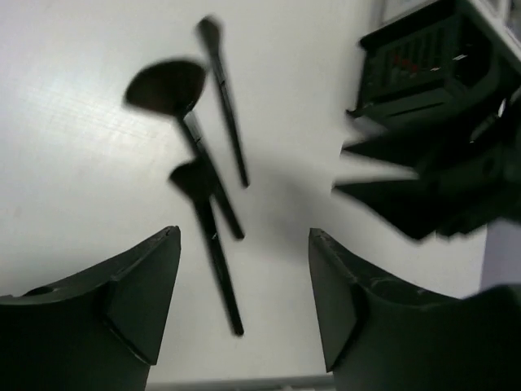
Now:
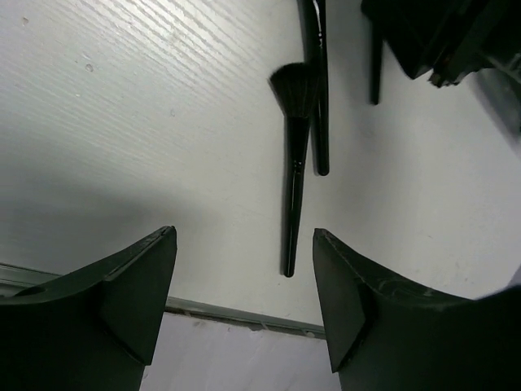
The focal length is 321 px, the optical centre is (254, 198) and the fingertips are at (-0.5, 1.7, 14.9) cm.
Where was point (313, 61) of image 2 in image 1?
[199, 157]
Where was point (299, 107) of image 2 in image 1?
[198, 192]
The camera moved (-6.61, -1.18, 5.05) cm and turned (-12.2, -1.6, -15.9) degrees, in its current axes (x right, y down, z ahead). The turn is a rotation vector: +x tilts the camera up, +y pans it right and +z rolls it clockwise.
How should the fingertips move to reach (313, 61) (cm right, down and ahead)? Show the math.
Match in image 1: (199, 157)
Lens distortion: small
Corrected for the turn = (199, 157) rotated by (12.2, 1.6, 15.9) degrees = (229, 72)
Disparity in x = 229 - 313 = -84 px
Pixels from centre = 229 - 254 = -25 px
Depth = (focal length * move right - pixels from centre * move ahead) / disparity = (321 * (-6.61) - (-25) * 5.05) / (-84) = (-2121.81 - (-126.25)) / (-84) = -1995.56 / (-84) = 23.8 cm
Right of the camera = (x - centre x) * depth / focal length = (313 - 254) * 23.8 / 321 = 4.4 cm
Down from the camera = (y - centre y) * depth / focal length = (61 - 198) * 23.8 / 321 = -10.2 cm
From the fingertips = (right, down, depth) - fingertips = (4.4, -10.2, 23.8) - (-0.5, 1.7, 14.9) = (4.9, -11.9, 8.9) cm
Is that point where the fingertips would close? no
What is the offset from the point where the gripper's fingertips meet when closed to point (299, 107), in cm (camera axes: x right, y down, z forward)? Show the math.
Match in image 1: (198, 192)
Lens distortion: small
Corrected for the turn = (198, 192) rotated by (12.2, 1.6, 15.9) degrees = (219, 109)
Disparity in x = 219 - 299 = -80 px
Pixels from centre = 219 - 254 = -35 px
Depth = (focal length * move right - pixels from centre * move ahead) / disparity = (321 * (-6.61) - (-35) * 5.05) / (-80) = (-2121.81 - (-176.75)) / (-80) = -1945.06 / (-80) = 24.3 cm
Right of the camera = (x - centre x) * depth / focal length = (299 - 254) * 24.3 / 321 = 3.4 cm
Down from the camera = (y - centre y) * depth / focal length = (107 - 198) * 24.3 / 321 = -6.9 cm
From the fingertips = (right, down, depth) - fingertips = (3.4, -6.9, 24.3) - (-0.5, 1.7, 14.9) = (3.9, -8.6, 9.4) cm
Is that point where the fingertips would close? no
